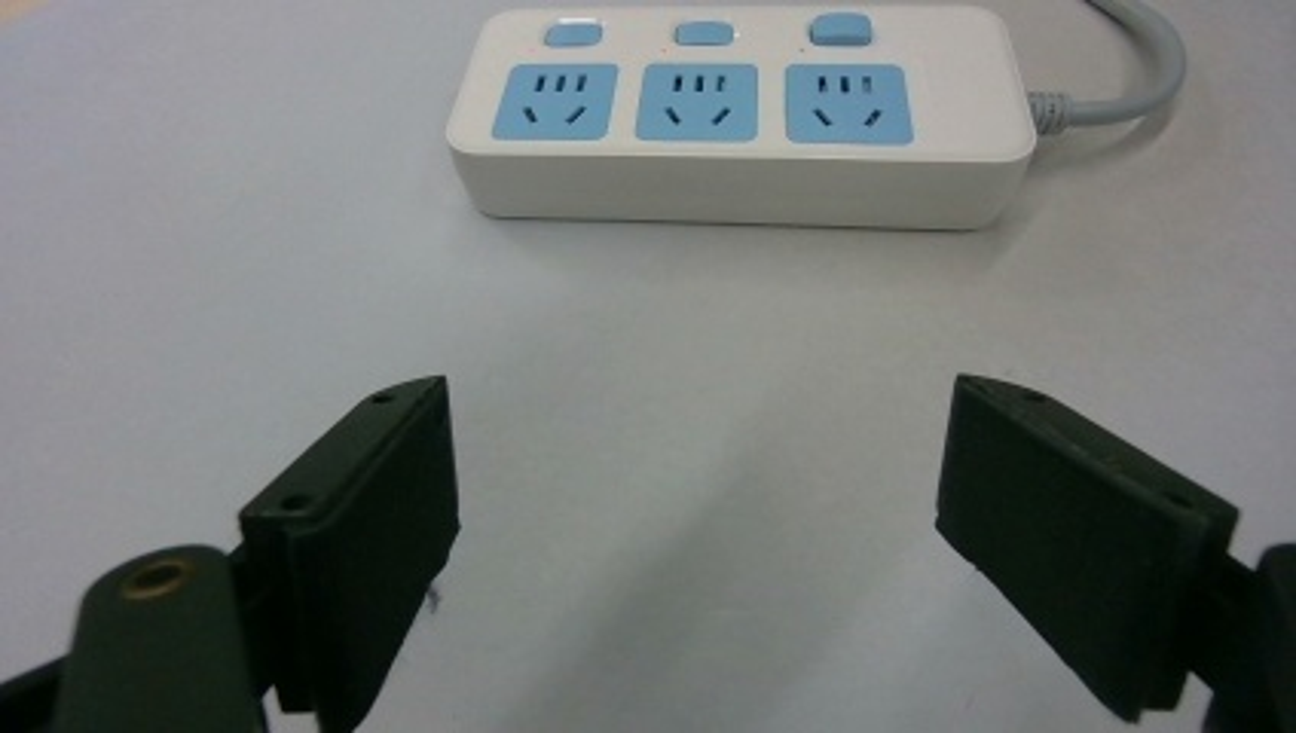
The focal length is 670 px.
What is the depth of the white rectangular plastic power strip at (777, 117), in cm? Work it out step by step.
True size: about 16.5 cm
Edges: (453, 117), (1028, 117)
Size in the image = 1028 - 453 = 575 px
Distance from the camera = focal length * true size / size in the image = 670 * 16.5 / 575 = 19.2 cm
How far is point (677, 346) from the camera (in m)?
0.186
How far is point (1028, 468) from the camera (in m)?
0.080
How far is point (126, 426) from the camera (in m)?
0.185
